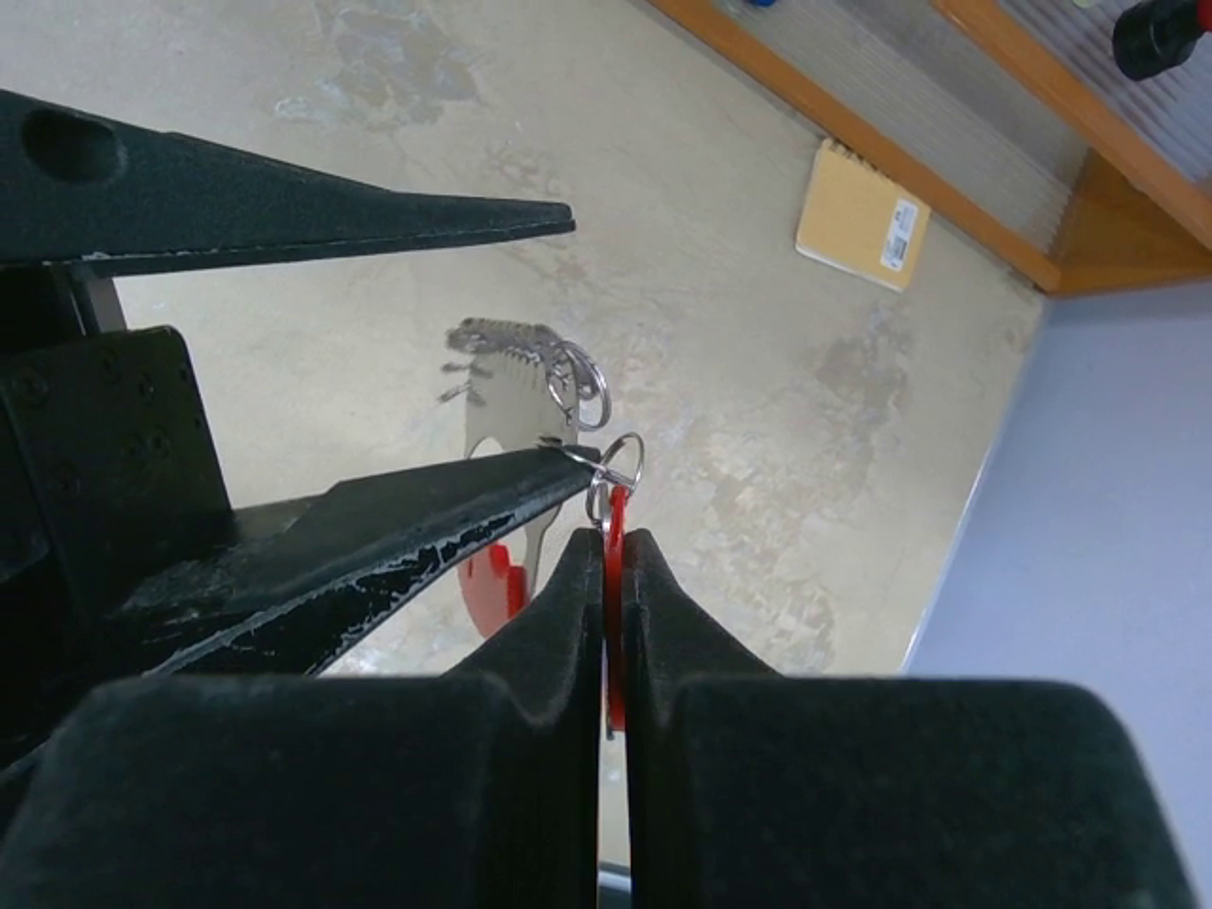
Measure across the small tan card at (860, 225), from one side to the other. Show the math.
Actual size ≈ 7.6 cm
Edges: (843, 270), (880, 174)
Apparent size = √((880 − 843)² + (270 − 174)²) = 103 px
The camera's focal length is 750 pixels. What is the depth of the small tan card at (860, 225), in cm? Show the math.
Distance = focal length × actual size ÷ apparent size = 750 × 7.6 ÷ 103 = 55.3 cm
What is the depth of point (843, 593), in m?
0.584
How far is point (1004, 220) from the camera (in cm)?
60.4
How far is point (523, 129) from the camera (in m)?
0.465
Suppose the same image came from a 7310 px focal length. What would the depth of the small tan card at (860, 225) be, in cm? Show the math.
Distance = focal length × actual size ÷ apparent size = 7310 × 7.6 ÷ 103 = 539.4 cm
